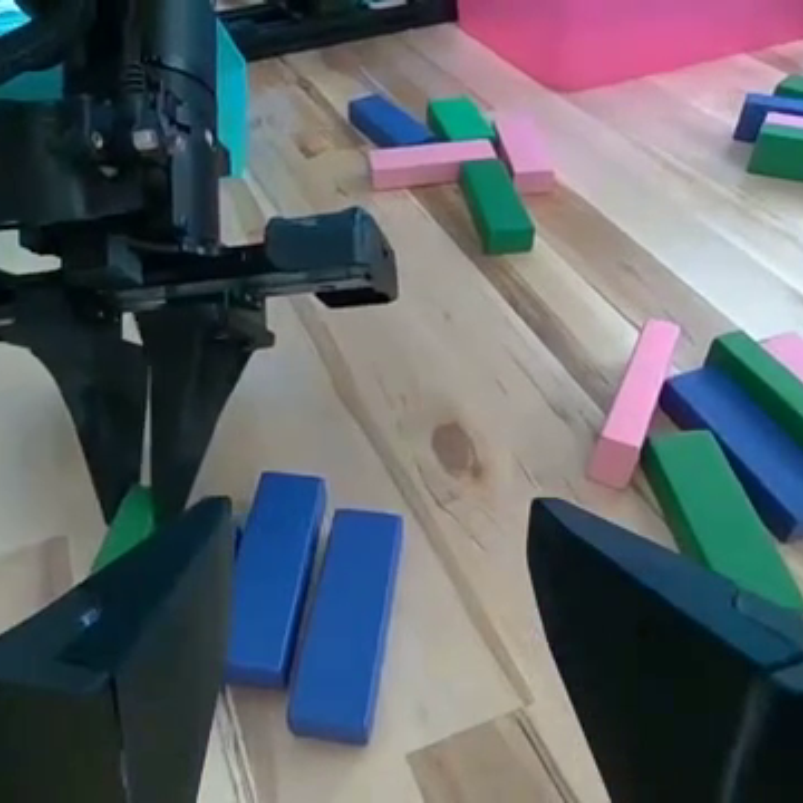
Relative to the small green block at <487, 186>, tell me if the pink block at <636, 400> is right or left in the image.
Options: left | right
right
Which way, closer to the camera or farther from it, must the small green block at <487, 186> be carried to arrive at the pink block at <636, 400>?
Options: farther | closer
closer
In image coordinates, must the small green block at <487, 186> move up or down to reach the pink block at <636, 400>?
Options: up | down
down
